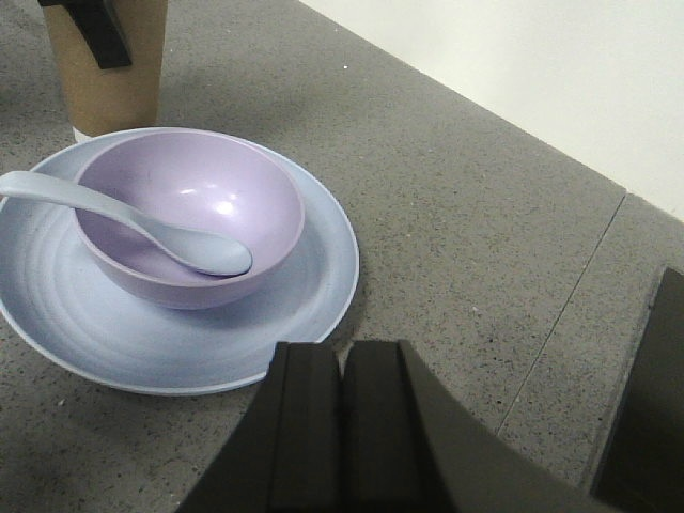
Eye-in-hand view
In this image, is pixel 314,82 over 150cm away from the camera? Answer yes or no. no
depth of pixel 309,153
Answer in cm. 48.7
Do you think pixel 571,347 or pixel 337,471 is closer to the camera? pixel 337,471
